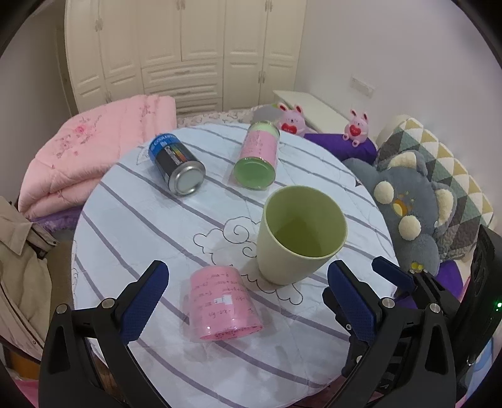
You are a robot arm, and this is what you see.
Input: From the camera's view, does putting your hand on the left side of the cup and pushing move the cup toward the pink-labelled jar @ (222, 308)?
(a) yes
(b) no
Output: b
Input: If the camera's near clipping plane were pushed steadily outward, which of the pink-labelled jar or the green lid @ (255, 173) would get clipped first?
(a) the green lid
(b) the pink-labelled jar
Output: b
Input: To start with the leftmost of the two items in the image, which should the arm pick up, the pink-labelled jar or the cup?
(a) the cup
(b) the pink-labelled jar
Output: b
